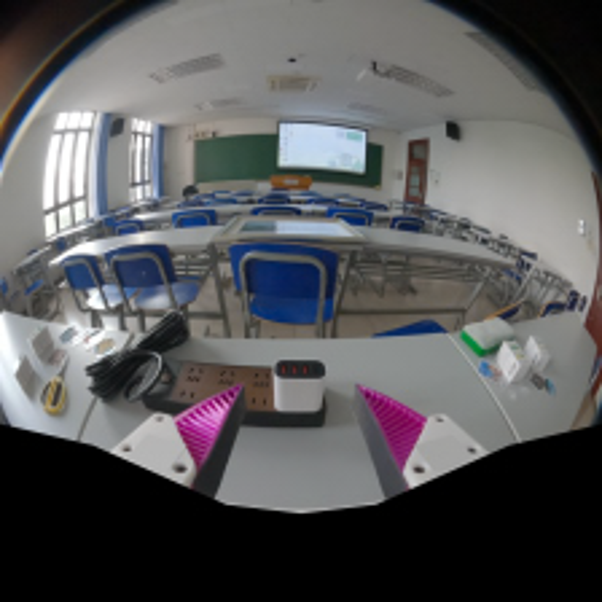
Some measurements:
<question>How much more depth does the surface at (x=412, y=181) have than the surface at (x=487, y=256)? Tell me briefly.</question>
<answer>431 centimeters farther.</answer>
<question>How far into the scene is the surface at (x=401, y=186), counting from the camera? Answer in a sentence.</question>
<answer>It's 602 centimeters away.</answer>
<question>depth from camera for the surface at (x=299, y=417)
Tell me briefly.</question>
<answer>23 centimeters, roughly.</answer>
<question>What's the range from the camera to the surface at (x=248, y=224)? Answer in a sentence.</question>
<answer>It's 108 centimeters away.</answer>
<question>I need to know if the surface at (x=463, y=399) is closer than 40 centimeters to the camera.</question>
<answer>yes</answer>
<question>Estimate the camera's range to the surface at (x=283, y=227). Answer in a sentence.</question>
<answer>The depth is 104 centimeters.</answer>
